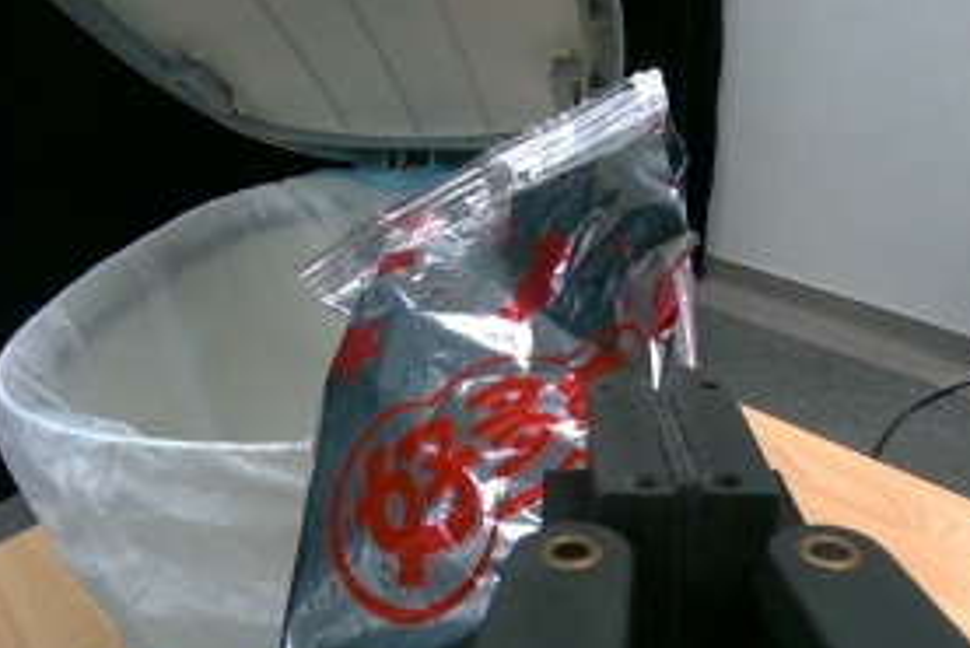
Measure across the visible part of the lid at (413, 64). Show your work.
Real size ≈ 18.7 cm
Opposite edges: (131, 64), (621, 64)
Apparent size = 621 − 131 = 490 px
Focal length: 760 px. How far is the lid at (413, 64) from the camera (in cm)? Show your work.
Distance = focal length × real size ÷ apparent size = 760 × 18.7 ÷ 490 = 29.0 cm
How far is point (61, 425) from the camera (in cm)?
19.4
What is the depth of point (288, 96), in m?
0.32
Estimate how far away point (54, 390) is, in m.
0.23
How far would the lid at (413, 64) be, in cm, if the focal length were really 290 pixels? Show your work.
Distance = focal length × real size ÷ apparent size = 290 × 18.7 ÷ 490 = 11.1 cm
